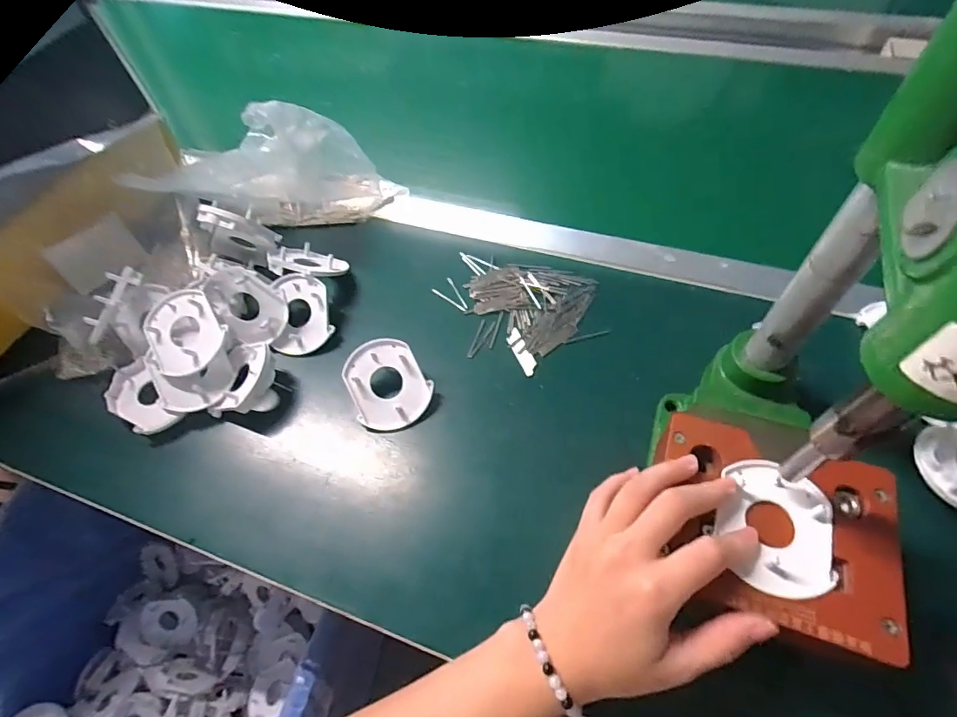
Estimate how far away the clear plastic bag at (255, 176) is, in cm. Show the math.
Edge pixels: (120, 178), (406, 190)
Real size: about 27.3 cm
Size in the image = sqrt((406 - 120)^2 + (190 - 178)^2) = 286 px
Focal length: about 490 px
Distance = focal length * real size / size in the image = 490 * 27.3 / 286 = 46.8 cm
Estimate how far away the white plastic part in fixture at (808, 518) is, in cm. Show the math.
Edge pixels: (777, 463), (777, 597)
Real size: about 7.1 cm
Size in the image = 597 - 463 = 134 px
Distance = focal length * real size / size in the image = 490 * 7.1 / 134 = 26.0 cm
